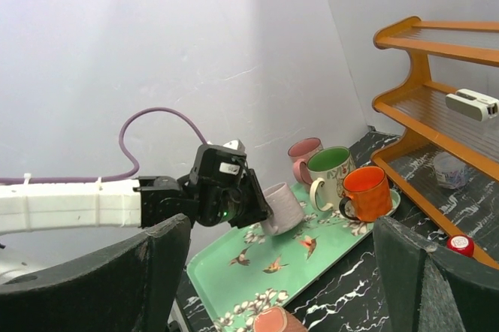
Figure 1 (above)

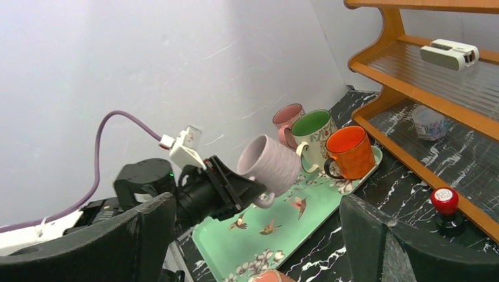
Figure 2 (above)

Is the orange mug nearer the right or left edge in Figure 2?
right
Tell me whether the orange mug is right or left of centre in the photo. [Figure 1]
right
